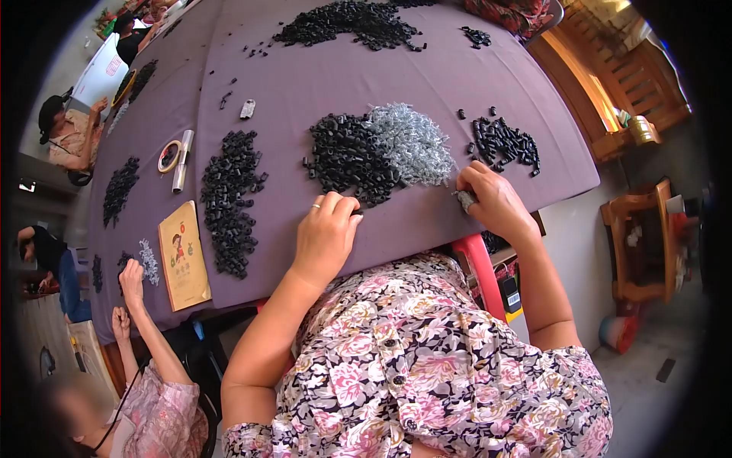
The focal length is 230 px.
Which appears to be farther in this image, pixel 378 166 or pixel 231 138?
pixel 231 138

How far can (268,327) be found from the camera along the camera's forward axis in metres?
0.28

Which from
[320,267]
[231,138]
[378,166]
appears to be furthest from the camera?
[231,138]

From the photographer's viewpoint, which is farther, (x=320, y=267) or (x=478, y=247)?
(x=478, y=247)

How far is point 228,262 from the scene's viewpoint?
356 mm

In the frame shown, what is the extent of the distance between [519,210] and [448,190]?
0.12 m

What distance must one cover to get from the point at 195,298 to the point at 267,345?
9.26 inches

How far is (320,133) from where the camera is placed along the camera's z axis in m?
0.36

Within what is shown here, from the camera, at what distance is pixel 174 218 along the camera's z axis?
397mm

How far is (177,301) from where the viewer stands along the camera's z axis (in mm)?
375

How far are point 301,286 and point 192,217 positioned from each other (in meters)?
0.31

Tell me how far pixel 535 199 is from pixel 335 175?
0.37 metres

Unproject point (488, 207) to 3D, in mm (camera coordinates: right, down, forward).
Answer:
(167, -47, 277)

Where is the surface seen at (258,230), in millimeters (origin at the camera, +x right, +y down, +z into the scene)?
(-175, -19, 364)

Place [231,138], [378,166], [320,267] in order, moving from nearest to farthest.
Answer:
[320,267] < [378,166] < [231,138]

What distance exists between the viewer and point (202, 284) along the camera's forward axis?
0.37 m

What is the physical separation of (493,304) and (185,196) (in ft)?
2.21

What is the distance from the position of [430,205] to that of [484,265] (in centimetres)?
14.6

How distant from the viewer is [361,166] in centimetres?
34.2

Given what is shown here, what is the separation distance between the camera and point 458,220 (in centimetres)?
35.1

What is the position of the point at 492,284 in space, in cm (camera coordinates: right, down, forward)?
(22.8, 7.4, 36.4)

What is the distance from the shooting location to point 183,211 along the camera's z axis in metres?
0.40
